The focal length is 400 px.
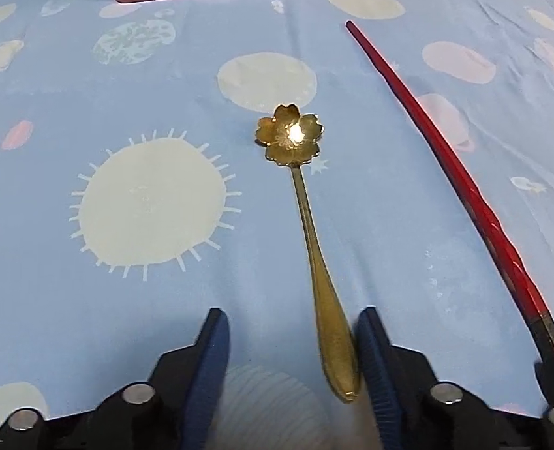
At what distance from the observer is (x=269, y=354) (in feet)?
0.402

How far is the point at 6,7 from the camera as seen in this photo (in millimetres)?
252

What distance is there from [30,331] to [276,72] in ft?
0.542

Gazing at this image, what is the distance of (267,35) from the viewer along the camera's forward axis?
21.7cm

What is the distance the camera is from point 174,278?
0.136m

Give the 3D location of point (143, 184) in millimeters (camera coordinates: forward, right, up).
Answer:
(157, -54, 16)

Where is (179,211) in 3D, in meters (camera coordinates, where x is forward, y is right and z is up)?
(0.150, -0.037, 0.005)

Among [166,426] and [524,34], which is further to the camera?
[524,34]

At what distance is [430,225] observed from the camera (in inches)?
5.92

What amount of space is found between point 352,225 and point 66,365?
0.115 meters

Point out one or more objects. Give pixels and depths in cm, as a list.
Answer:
- planet-print cloth [29, 180]: 15.5 cm

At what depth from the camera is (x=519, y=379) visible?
4.59 inches

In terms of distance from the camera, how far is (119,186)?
0.510 ft

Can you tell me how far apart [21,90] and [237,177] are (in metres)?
0.147

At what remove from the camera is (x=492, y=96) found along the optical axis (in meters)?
0.199

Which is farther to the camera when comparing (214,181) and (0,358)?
(214,181)

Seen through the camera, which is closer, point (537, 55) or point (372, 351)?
point (372, 351)

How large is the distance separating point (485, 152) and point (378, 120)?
56 millimetres
